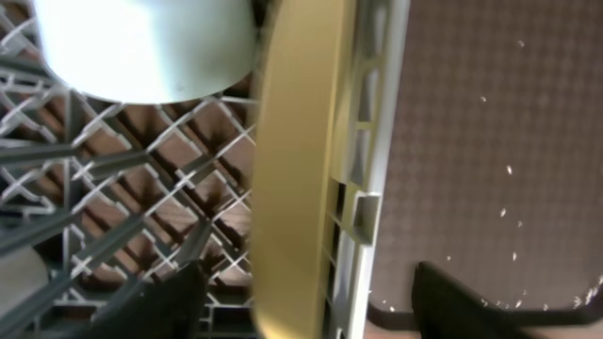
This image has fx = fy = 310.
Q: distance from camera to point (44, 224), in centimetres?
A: 20.8 centimetres
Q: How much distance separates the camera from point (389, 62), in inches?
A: 6.6 inches
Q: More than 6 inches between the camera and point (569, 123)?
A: Yep
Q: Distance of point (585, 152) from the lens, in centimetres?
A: 30.3 centimetres
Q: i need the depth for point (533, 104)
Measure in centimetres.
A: 28.8 centimetres
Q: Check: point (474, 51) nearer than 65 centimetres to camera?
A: Yep
